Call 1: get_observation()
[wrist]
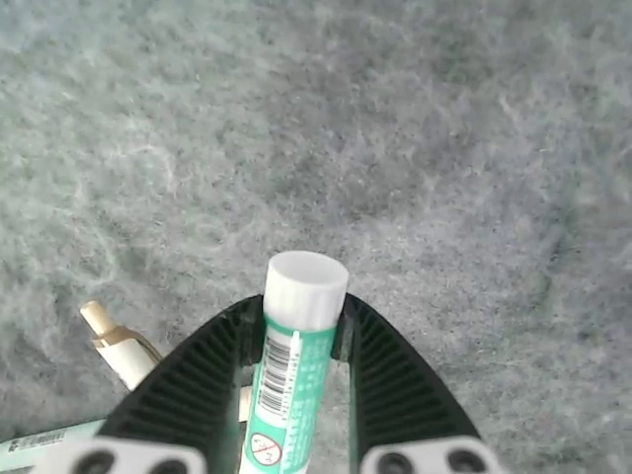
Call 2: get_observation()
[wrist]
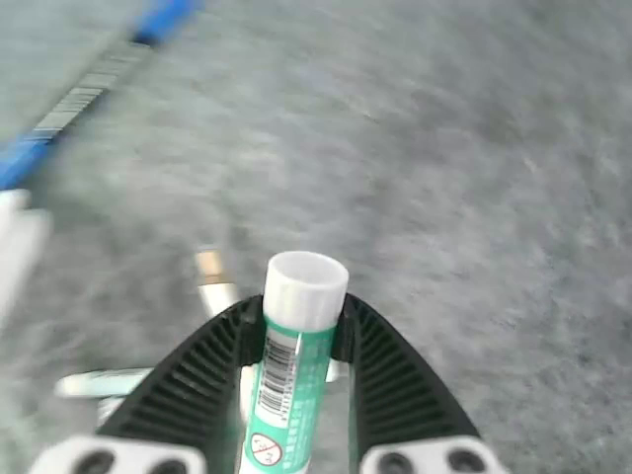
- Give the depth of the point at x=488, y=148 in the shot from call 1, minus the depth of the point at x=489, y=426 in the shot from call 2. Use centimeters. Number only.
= -5.4
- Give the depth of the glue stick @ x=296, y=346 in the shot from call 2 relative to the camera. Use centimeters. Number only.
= 11.7
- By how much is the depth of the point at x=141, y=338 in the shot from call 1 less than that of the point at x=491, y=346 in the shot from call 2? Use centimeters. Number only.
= 3.1
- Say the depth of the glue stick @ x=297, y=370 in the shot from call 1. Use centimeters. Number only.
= 11.8
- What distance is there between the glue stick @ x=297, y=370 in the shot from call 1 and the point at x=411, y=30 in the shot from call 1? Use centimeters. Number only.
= 10.0
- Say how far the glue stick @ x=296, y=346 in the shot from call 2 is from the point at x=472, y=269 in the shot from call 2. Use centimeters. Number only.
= 9.6
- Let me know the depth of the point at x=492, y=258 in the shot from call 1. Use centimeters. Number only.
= 14.6
